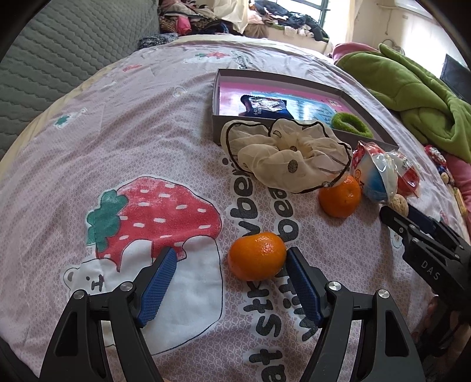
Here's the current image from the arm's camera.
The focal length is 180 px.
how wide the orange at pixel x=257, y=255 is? About 3.8 cm.
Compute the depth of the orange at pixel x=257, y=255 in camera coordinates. About 10.2 cm.
